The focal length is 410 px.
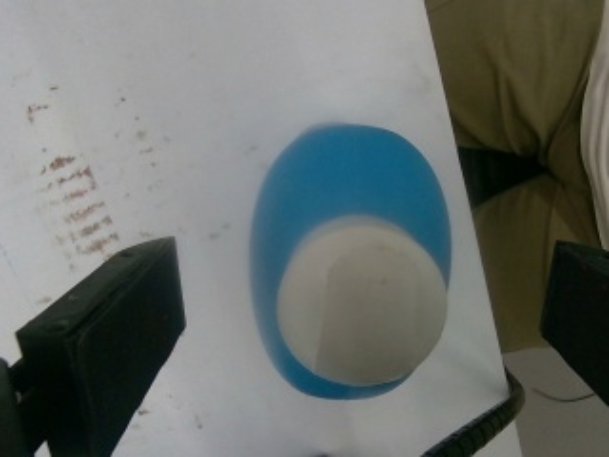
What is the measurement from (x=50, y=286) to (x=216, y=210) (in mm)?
122

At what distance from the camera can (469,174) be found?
1.555 feet

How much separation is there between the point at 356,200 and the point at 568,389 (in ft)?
3.952

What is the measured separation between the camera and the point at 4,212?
266 millimetres

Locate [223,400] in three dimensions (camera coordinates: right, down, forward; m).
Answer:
(-0.057, 0.122, 0.295)

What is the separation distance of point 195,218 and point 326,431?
0.591 feet

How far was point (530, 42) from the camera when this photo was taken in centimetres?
34.6

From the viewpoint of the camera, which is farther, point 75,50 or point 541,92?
point 541,92

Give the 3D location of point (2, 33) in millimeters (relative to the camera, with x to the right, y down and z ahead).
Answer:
(-174, -113, 244)

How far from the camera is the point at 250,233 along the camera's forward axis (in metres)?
0.268

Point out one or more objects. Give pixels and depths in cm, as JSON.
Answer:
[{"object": "white cap", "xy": [364, 303], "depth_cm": 6.9}]

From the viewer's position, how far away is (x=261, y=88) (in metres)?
0.249

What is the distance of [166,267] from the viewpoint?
3.62 inches

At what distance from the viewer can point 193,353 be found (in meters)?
0.287

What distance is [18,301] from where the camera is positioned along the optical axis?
279mm

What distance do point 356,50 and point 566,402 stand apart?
1.145m

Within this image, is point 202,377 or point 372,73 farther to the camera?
point 202,377

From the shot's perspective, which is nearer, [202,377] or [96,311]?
[96,311]
